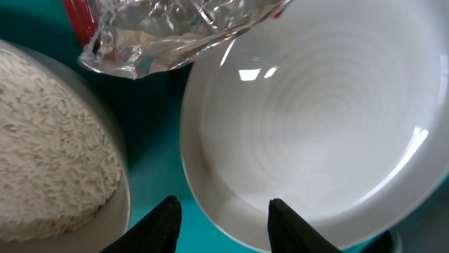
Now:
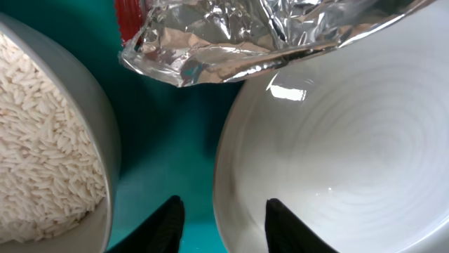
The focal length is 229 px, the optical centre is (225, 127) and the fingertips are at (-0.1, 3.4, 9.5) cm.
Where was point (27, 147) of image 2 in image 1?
[40, 156]
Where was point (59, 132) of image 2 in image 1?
[68, 141]
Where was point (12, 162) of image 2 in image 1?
[29, 170]
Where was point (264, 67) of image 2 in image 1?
[201, 52]
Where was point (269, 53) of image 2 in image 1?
[203, 39]
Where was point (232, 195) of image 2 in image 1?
[208, 173]
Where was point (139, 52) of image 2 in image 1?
[99, 54]
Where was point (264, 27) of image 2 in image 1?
[198, 18]
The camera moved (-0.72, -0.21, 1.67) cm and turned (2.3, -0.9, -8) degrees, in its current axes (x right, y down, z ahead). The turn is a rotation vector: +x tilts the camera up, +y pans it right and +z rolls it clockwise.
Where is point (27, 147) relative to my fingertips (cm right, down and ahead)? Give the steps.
In image 1: (40, 156)
Lens distortion: small
Without the rotation = (40, 156) rotated by (-2.3, 0.9, 8) degrees = (42, 139)
Disparity in x = 42 - 27 = 15 px
Pixels from centre = 42 - 225 = -183 px
Depth = (focal length · move right - pixels from centre · move ahead) / disparity = (229 · (-0.72) - (-183) · 1.67) / 15 = (-164.88 - (-305.61)) / 15 = 140.73 / 15 = 9.4 cm
Right of the camera ≈ -8.3 cm
Down from the camera ≈ 0.8 cm
Offset = (right, down, depth) - fingertips = (-8.3, 0.8, 9.4) - (-0.1, 3.4, 9.5) = (-8.2, -2.6, -0.1) cm
If I closed now, would that point be between the fingertips? no
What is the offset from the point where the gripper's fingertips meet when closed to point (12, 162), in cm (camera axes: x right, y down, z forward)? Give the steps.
In image 1: (29, 170)
Lens distortion: small
Without the rotation = (29, 170) rotated by (-2.3, 0.9, 8) degrees = (29, 152)
Disparity in x = 29 - 12 = 17 px
Pixels from centre = 29 - 225 = -196 px
Depth = (focal length · move right - pixels from centre · move ahead) / disparity = (229 · (-0.72) - (-196) · 1.67) / 17 = (-164.88 - (-327.32)) / 17 = 162.44 / 17 = 9.6 cm
Right of the camera = (x - centre x) · depth / focal length = (12 - 225) · 9.6 / 229 = -8.9 cm
Down from the camera = (y - centre y) · depth / focal length = (162 - 127) · 9.6 / 229 = 1.5 cm
Offset = (right, down, depth) - fingertips = (-8.9, 1.5, 9.6) - (-0.1, 3.4, 9.5) = (-8.8, -1.9, 0.1) cm
If I closed now, would that point be between the fingertips? no
